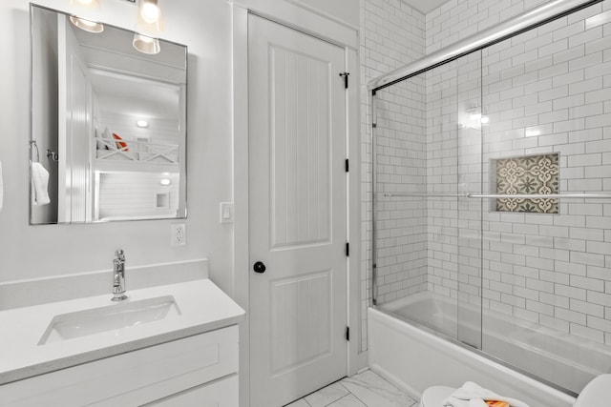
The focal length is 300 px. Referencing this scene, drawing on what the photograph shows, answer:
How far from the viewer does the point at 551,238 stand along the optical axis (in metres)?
1.82

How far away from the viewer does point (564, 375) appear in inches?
59.4

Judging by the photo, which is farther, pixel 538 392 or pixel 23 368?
pixel 538 392

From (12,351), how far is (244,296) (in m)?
1.00

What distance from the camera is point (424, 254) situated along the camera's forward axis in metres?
2.44

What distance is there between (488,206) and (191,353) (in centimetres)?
198

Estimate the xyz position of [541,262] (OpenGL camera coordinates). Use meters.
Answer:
(1.47, -0.37, -1.86)

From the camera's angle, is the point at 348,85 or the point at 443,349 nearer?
the point at 443,349

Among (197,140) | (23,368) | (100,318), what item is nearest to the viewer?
(23,368)

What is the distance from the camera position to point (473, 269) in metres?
2.06

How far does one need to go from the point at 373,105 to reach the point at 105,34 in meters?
1.72

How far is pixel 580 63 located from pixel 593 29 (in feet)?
0.56

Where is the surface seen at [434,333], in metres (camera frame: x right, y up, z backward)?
(0.81, -0.81, -1.87)

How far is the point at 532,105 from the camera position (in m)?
1.81

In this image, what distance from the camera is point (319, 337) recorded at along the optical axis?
204 centimetres

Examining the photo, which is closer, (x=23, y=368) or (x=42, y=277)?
(x=23, y=368)

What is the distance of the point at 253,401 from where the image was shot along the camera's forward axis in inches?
69.4

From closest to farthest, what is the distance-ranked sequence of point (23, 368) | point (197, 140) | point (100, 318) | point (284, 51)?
point (23, 368)
point (100, 318)
point (197, 140)
point (284, 51)

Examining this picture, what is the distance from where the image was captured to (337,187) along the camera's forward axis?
2.13 meters

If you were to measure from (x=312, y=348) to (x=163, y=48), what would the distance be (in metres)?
1.97

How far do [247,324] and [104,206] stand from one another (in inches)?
38.5

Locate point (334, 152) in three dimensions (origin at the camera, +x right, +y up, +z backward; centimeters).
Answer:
(21, 37, -212)

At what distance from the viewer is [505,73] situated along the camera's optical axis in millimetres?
1955
